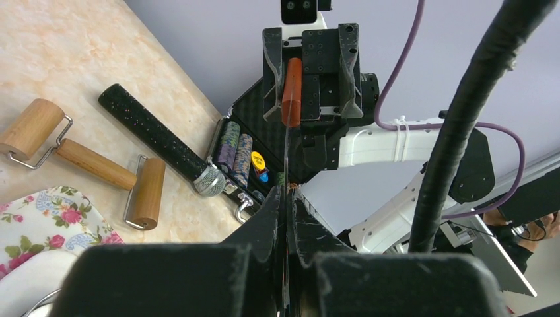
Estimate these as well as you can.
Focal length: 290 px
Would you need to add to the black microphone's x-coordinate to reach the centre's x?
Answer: yes
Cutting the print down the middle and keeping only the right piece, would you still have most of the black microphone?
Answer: no
